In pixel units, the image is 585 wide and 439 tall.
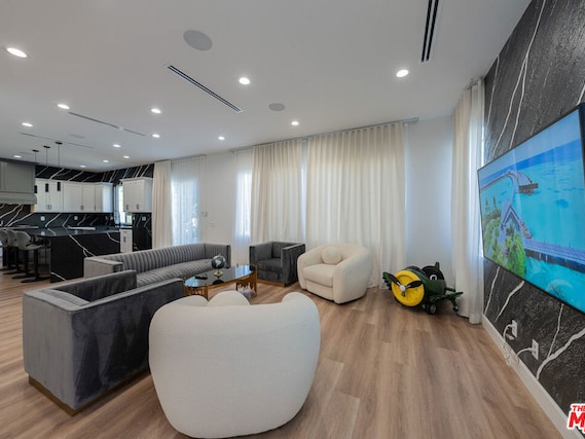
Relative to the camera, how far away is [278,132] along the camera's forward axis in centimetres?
429

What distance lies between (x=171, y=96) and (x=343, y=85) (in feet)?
7.07

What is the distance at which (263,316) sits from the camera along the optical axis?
1.22 meters

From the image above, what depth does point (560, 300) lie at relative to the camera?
119 centimetres

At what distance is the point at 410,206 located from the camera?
390 centimetres

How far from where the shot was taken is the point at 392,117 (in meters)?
3.68

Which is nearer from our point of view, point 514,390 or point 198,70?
point 514,390

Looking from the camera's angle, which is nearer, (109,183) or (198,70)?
(198,70)

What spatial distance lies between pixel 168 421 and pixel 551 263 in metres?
2.38

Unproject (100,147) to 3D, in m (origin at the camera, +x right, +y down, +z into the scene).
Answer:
(-4.32, -1.62, 5.08)

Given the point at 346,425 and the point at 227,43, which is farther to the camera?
the point at 227,43

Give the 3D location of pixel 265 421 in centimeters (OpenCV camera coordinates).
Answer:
(-15, 113, 129)

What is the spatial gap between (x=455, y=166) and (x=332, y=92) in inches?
73.5

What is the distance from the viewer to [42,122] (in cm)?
369

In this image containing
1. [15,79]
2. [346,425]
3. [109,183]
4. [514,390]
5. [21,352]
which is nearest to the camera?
[346,425]

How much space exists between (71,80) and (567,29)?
14.0 ft

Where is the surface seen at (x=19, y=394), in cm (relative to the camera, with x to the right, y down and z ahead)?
(-195, 124, 160)

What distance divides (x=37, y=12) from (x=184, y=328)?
253 centimetres

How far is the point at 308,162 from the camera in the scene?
448 cm

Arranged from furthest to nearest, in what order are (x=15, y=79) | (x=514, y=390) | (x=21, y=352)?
(x=15, y=79) → (x=21, y=352) → (x=514, y=390)

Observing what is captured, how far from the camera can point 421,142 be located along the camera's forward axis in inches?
151

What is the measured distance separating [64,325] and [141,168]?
6.85 metres

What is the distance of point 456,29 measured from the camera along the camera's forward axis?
191 cm
